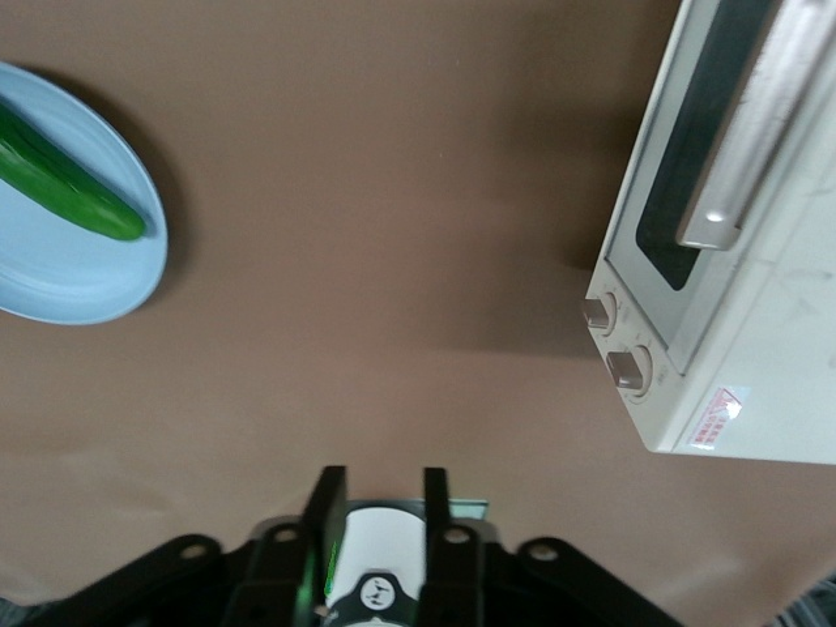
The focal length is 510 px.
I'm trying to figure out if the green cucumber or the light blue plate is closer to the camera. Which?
The green cucumber.
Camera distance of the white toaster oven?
11.1 in.
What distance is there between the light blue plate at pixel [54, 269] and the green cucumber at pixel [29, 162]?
4.8 in.
